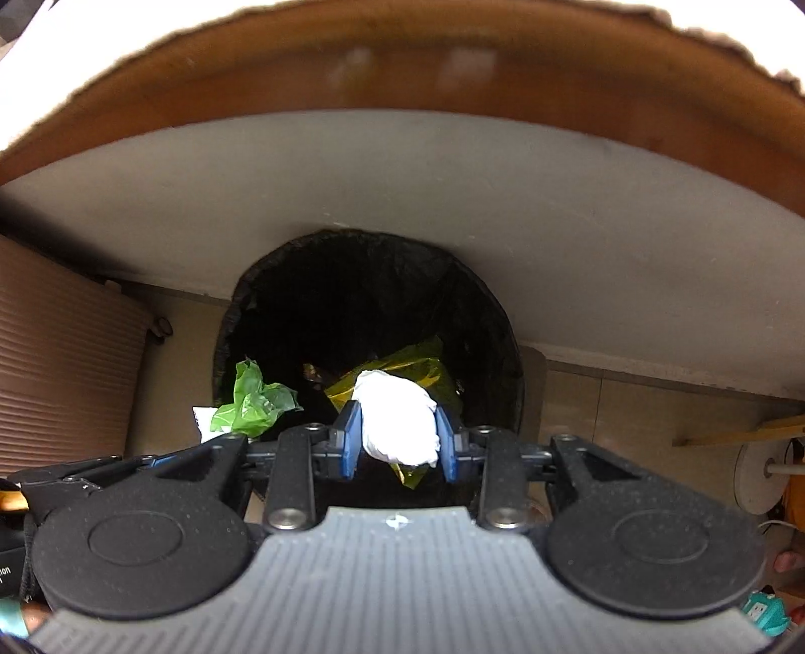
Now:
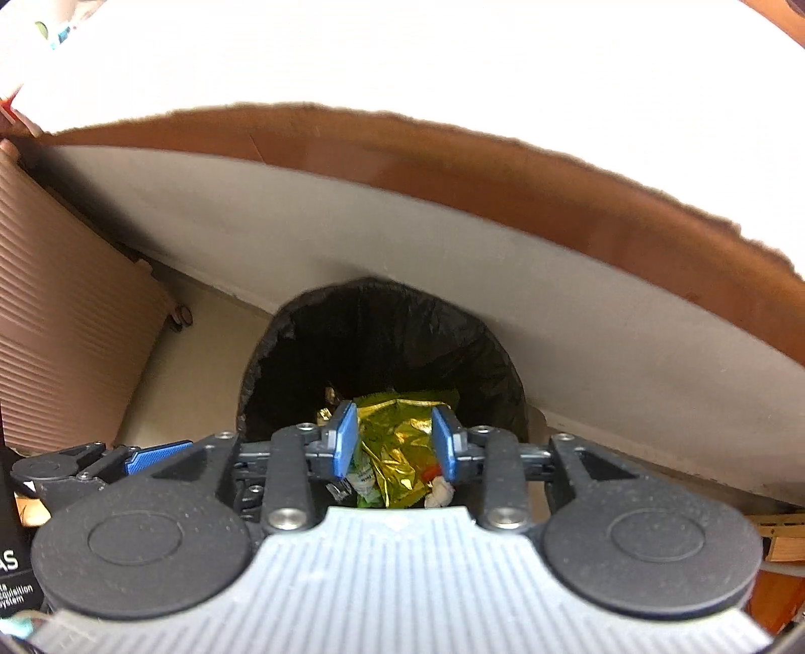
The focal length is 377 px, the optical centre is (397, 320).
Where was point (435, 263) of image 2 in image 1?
[376, 193]
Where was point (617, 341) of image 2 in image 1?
[594, 240]
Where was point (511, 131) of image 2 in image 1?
out of view
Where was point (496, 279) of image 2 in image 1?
[443, 194]
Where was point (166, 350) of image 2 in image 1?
[153, 365]
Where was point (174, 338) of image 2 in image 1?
[158, 351]
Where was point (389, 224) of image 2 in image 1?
[315, 160]
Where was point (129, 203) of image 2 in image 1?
[82, 225]
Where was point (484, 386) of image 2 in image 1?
[464, 321]
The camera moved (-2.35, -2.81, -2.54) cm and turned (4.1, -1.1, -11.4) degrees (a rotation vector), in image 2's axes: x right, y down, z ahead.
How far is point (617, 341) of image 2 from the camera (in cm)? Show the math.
Match in image 1: (594, 240)
Lens distortion: too large to triangulate
Depth ~ 26.6 cm
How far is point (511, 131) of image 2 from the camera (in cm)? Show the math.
Match in image 1: out of view, so can't triangulate
Depth ~ 10.5 cm
